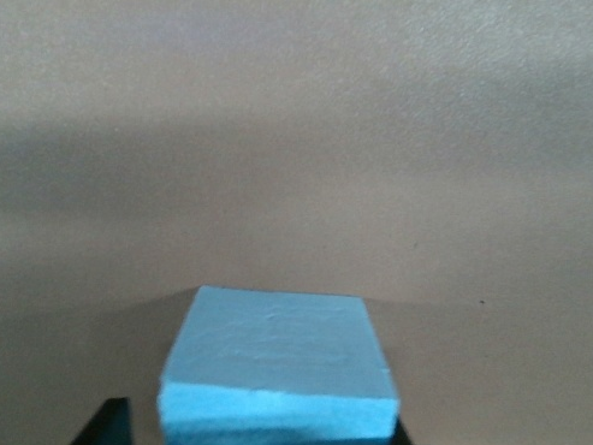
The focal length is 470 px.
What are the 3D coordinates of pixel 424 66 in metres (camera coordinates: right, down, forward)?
(0.041, -0.050, 0.152)

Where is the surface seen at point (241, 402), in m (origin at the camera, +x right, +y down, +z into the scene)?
(-0.014, 0.044, 0.111)

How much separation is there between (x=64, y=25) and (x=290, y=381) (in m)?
0.127

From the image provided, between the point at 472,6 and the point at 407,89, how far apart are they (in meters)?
0.031

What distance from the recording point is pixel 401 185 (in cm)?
16.2

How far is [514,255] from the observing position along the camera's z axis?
170 mm

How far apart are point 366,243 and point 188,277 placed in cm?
6.5

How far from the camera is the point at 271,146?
156 mm

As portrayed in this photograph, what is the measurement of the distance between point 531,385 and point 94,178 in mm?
183

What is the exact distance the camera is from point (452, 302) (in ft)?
0.570

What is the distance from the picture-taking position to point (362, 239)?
0.545 ft

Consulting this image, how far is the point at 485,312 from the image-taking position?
0.575 ft

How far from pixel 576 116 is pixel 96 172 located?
0.162 m

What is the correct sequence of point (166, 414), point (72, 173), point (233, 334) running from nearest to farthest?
point (166, 414), point (233, 334), point (72, 173)

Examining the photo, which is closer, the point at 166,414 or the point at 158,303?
the point at 166,414

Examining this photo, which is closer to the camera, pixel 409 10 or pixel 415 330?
pixel 409 10

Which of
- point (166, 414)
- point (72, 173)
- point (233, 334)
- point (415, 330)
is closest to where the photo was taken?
point (166, 414)

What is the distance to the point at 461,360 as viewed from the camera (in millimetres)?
180

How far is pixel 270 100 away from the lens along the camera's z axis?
15.3 cm

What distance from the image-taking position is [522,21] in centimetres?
15.0

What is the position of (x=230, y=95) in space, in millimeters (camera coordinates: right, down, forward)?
(-22, -41, 152)

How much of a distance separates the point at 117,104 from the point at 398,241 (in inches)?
4.17

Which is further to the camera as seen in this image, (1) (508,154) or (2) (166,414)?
(1) (508,154)
